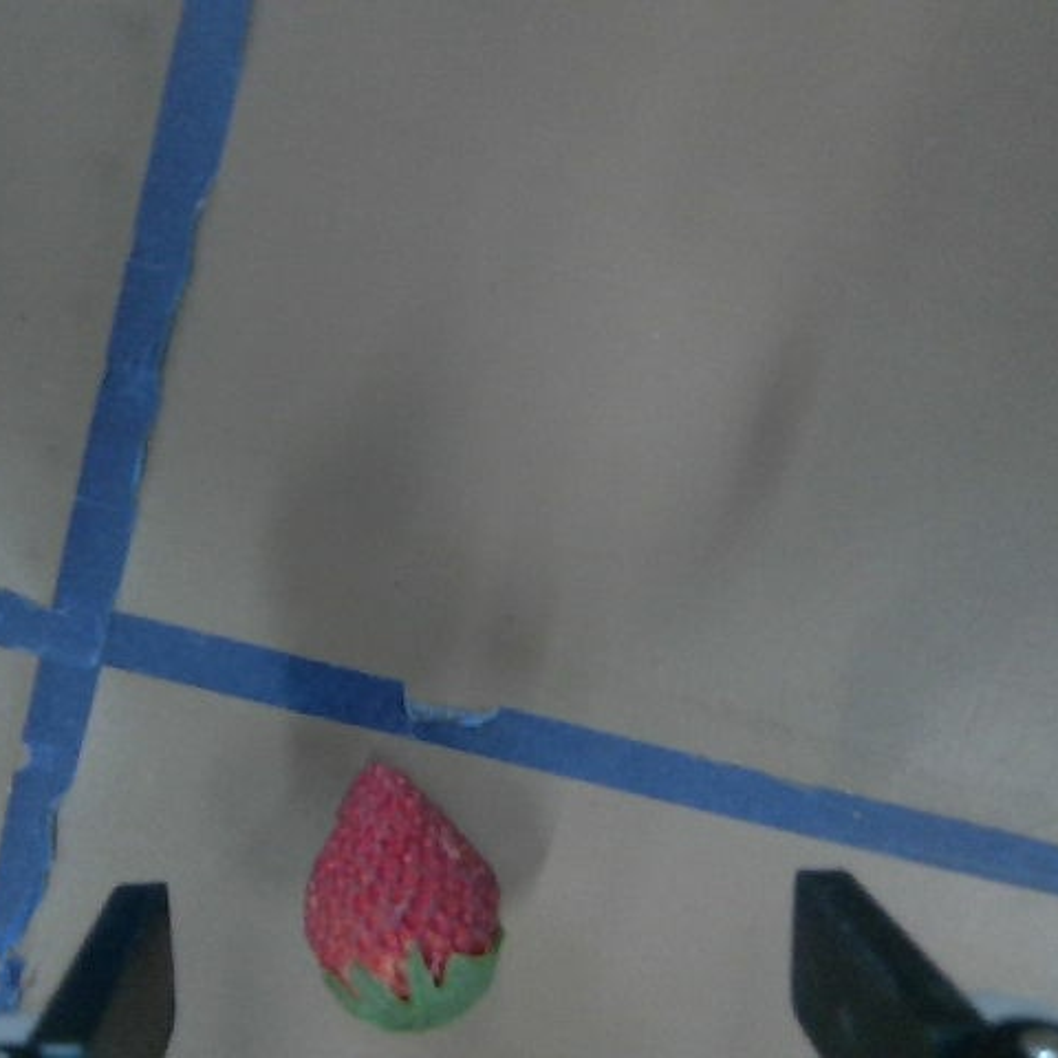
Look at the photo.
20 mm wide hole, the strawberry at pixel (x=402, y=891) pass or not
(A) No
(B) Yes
A
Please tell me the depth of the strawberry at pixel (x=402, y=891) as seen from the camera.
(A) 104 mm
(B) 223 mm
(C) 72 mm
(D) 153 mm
D
